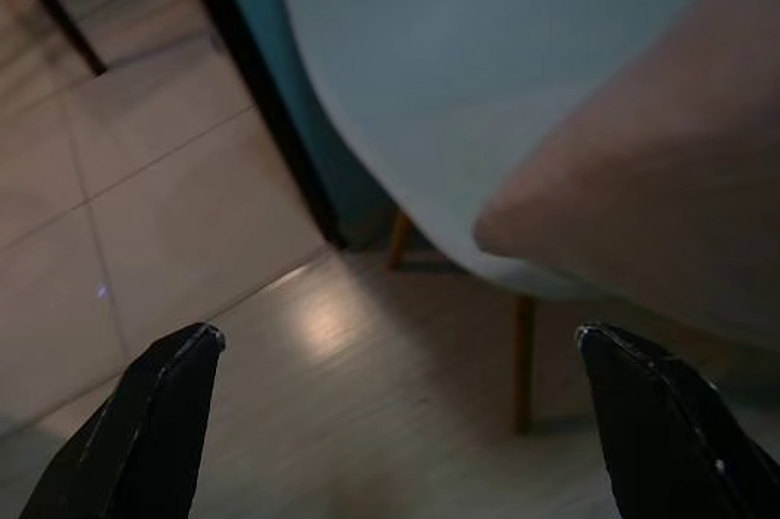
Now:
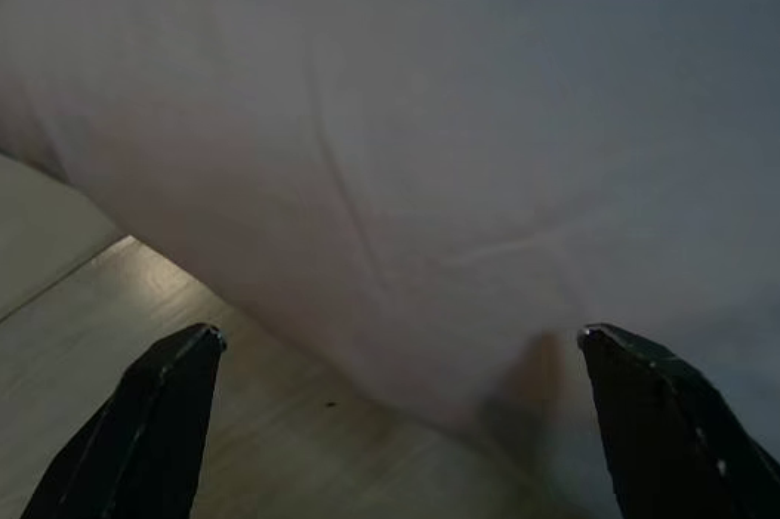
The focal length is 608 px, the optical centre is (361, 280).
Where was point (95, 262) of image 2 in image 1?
[274, 288]
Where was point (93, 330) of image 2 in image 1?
[269, 334]
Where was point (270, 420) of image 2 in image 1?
[378, 404]
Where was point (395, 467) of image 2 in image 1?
[462, 446]
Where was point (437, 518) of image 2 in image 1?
[487, 484]
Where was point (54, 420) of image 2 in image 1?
[239, 390]
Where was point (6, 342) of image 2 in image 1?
hidden
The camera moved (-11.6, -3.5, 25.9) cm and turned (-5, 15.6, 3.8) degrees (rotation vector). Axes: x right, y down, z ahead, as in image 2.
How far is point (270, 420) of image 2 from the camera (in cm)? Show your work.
In image 1: (378, 404)
Lens distortion: small
Corrected for the turn = (378, 404) rotated by (5, -15.6, -3.8) degrees = (217, 356)
Shift in y = 356 − 420 = -64 px
Pixels from centre = 356 − 280 = 76 px
Depth = (focal length × move down − pixels from centre × move ahead) ÷ shift = (608 × (-3.5) − 76 × 25.9) ÷ (-64) = (-2128 − 1968.4) ÷ (-64) = -4096.4 ÷ (-64) = 64.0 cm
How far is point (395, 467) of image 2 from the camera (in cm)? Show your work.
In image 1: (462, 446)
Lens distortion: small
Corrected for the turn = (462, 446) rotated by (5, -15.6, -3.8) degrees = (304, 387)
Shift in x = 304 − 395 = -91 px
Pixels from centre = 304 − 361 = -57 px
Depth = (focal length × move right − pixels from centre × move ahead) ÷ shift = (608 × (-11.6) − (-57) × 25.9) ÷ (-91) = (-7052.8 − (-1476.3)) ÷ (-91) = -5576.5 ÷ (-91) = 61.3 cm
